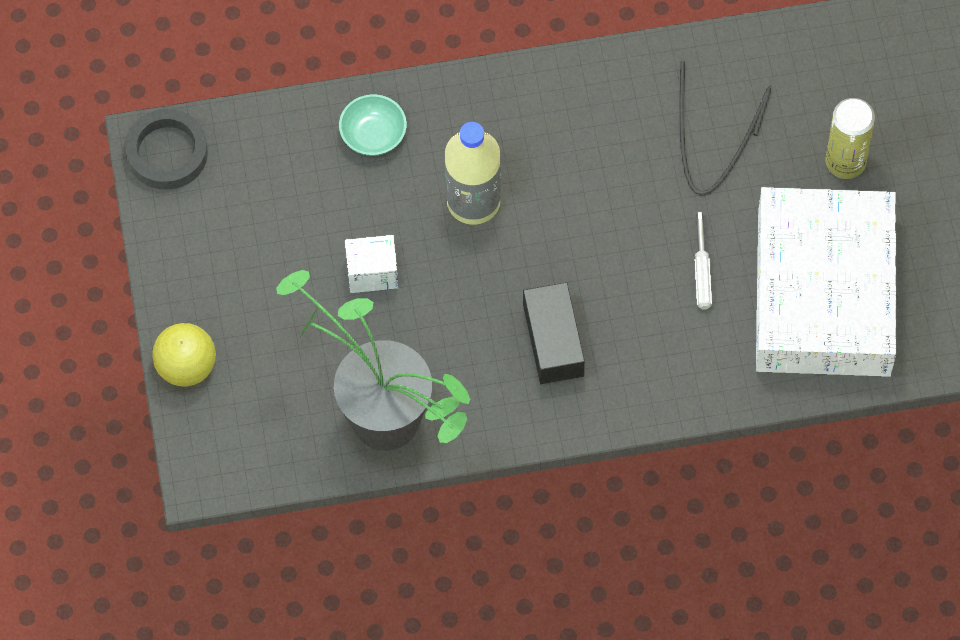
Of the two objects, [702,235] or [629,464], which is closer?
[702,235]

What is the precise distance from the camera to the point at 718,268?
484.7cm

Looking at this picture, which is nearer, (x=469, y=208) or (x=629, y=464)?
(x=469, y=208)

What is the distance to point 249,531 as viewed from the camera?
5461 mm

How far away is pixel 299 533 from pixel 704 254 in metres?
0.92

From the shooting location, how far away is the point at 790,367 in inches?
187.82

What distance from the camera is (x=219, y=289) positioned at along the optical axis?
4842mm

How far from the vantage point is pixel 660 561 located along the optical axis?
5.44m

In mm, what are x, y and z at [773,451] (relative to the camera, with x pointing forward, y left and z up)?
(5504, -426, -191)

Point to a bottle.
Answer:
[472, 175]

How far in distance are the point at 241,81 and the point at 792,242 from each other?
126.2cm

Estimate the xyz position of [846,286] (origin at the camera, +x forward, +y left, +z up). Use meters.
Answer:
(4.757, -0.460, 0.042)

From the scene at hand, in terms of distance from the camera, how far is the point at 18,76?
5764 millimetres

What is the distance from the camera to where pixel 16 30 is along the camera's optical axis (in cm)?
579.6

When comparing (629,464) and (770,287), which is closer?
(770,287)

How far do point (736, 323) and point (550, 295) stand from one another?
0.795ft

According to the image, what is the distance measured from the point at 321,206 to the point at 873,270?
0.71 m

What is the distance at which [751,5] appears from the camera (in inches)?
228.40
